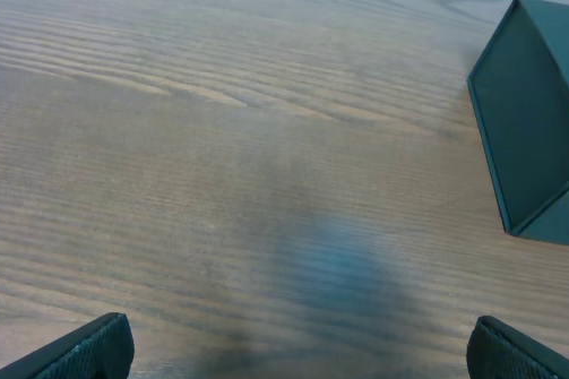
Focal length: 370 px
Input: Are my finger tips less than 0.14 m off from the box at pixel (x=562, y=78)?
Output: no
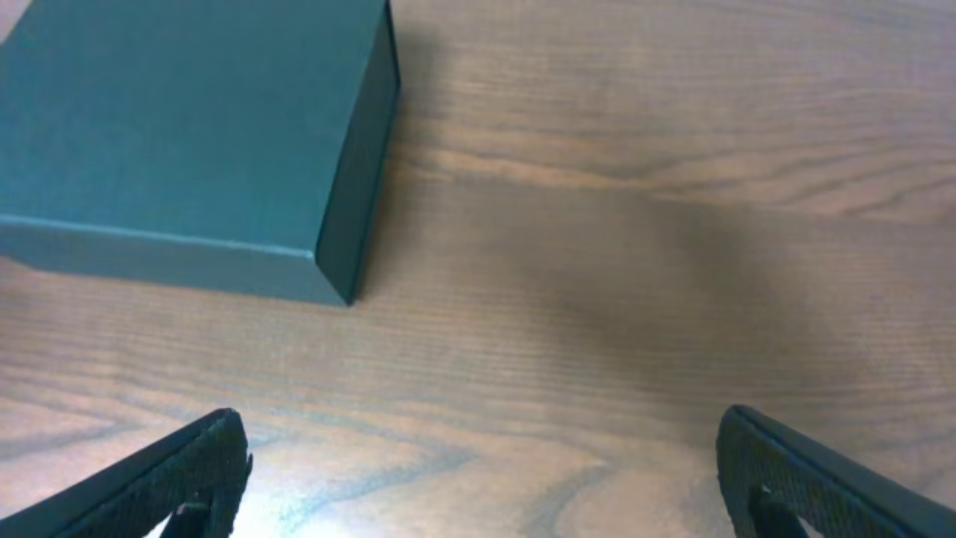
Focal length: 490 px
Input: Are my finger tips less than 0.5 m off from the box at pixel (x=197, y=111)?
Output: yes
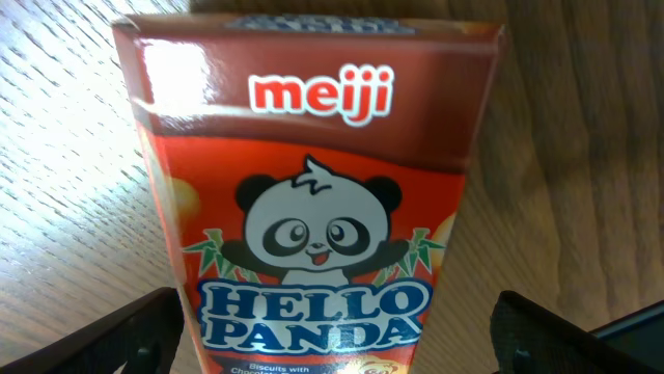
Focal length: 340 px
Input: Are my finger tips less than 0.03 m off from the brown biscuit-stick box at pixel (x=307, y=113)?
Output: no
